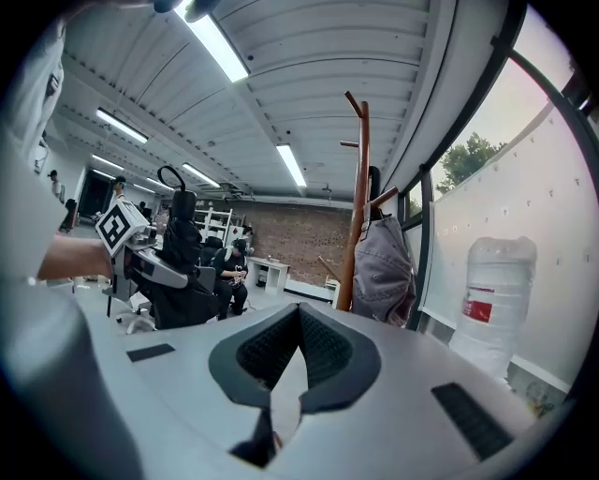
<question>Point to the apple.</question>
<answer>This photo doesn't show any apple.</answer>
